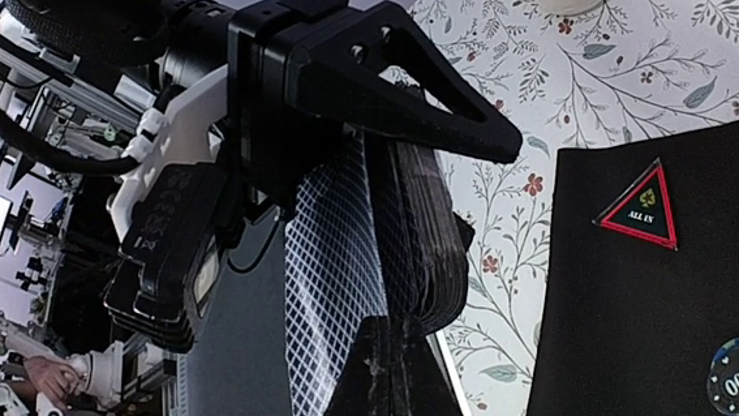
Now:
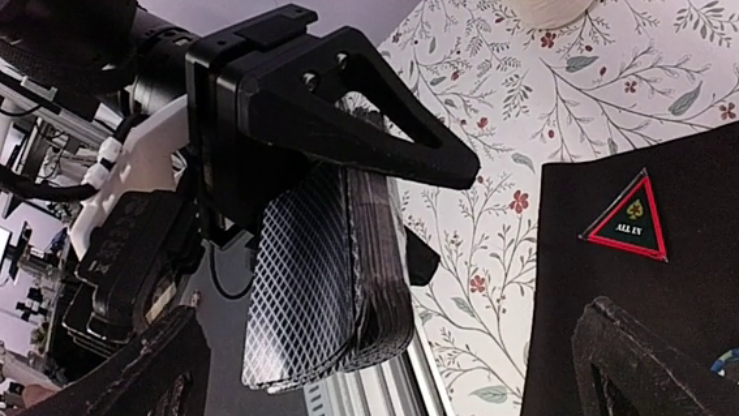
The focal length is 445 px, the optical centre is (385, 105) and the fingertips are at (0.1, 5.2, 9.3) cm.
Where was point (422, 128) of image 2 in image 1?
[466, 102]
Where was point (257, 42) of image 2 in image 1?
[303, 13]
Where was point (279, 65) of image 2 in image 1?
[328, 37]
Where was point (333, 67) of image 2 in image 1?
[377, 40]
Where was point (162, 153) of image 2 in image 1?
[200, 125]
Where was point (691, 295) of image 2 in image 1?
[699, 284]
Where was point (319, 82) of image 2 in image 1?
[366, 55]
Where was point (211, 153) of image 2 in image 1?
[251, 125]
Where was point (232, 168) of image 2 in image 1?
[275, 141]
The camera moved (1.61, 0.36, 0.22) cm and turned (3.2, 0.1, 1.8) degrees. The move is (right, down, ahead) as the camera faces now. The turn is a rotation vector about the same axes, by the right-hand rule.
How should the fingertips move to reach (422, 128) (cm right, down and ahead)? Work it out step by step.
In image 1: (466, 102)
Lens distortion: small
Without the rotation = (466, 102) rotated by (-3.2, -0.1, -1.8) degrees = (466, 124)
Disparity in x = 466 - 422 = 44 px
Pixels from centre = 466 - 385 = 81 px
Depth = (focal length * move right - pixels from centre * move ahead) / disparity = (445 * 1.61 - 81 * 0.22) / 44 = (716.45 - 17.82) / 44 = 698.63 / 44 = 15.9 cm
Right of the camera = (x - centre x) * depth / focal length = (422 - 385) * 15.9 / 445 = 1.3 cm
Down from the camera = (y - centre y) * depth / focal length = (128 - 105) * 15.9 / 445 = 0.8 cm
From the fingertips = (right, down, depth) - fingertips = (1.3, 0.8, 15.9) - (0.1, 5.2, 9.3) = (1.2, -4.4, 6.6) cm
Between the fingers? no
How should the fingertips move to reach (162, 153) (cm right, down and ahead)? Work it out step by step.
In image 1: (200, 125)
Lens distortion: too large to triangulate
Depth ~ 14.6 cm
Right of the camera ~ -8.1 cm
Down from the camera ~ 1.7 cm
From the fingertips = (right, down, depth) - fingertips = (-8.1, 1.7, 14.6) - (0.1, 5.2, 9.3) = (-8.2, -3.5, 5.3) cm
Between the fingers? no
